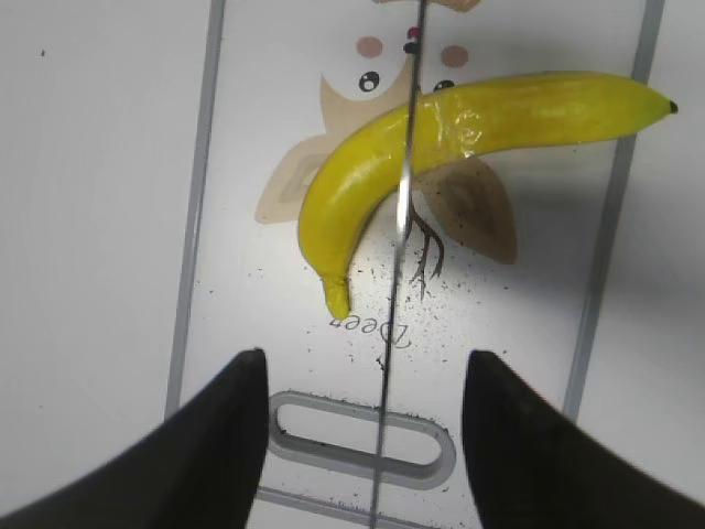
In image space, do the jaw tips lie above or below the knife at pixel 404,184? below
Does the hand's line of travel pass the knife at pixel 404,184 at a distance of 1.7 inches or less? yes
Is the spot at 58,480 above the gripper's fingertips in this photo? no
